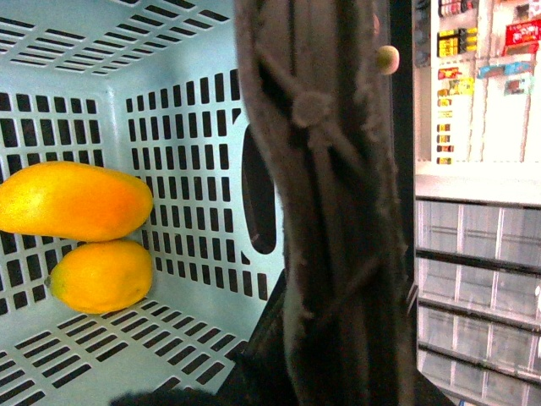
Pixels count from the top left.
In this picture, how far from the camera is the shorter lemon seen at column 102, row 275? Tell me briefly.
249 mm, roughly.
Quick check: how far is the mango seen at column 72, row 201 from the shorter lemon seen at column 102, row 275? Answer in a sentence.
It comes to 59 mm.
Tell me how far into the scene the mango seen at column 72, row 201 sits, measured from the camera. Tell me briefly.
Around 227 mm.
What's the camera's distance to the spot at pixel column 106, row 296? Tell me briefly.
Roughly 247 mm from the viewpoint.
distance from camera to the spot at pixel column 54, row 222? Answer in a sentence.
I'd estimate 227 mm.
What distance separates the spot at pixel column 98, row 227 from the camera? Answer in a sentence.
It's about 243 mm away.
